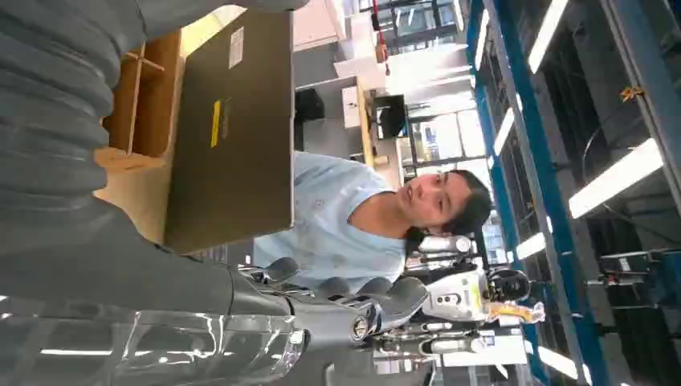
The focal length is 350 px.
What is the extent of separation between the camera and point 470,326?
6.570ft

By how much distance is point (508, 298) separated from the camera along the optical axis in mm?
2017

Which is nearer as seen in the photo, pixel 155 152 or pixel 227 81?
pixel 155 152

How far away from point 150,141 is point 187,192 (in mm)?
157

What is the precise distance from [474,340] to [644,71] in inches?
76.66

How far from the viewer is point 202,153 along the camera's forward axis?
0.490 meters

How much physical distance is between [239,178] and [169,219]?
14.7 centimetres

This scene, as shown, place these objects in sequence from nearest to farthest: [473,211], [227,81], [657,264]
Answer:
[227,81] → [473,211] → [657,264]

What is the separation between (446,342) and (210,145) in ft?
6.299

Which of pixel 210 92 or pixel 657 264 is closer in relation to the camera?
pixel 210 92

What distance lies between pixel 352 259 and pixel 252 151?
54.6 cm

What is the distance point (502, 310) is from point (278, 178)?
6.347ft

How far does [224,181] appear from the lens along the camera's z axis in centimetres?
44.3

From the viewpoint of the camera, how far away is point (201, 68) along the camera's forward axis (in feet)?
1.846

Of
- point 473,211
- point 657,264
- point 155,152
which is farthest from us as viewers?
point 657,264

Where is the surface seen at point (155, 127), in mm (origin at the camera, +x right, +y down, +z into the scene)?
(-185, -68, 345)

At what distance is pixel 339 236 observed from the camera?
913mm

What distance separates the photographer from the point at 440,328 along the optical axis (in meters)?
2.033

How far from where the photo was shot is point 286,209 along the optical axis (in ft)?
1.211

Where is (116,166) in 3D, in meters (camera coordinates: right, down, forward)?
(-0.226, -0.030, 0.346)

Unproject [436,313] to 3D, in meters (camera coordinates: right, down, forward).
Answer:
(0.539, 0.663, 1.955)

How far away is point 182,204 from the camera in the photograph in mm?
485

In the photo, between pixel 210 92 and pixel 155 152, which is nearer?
pixel 155 152
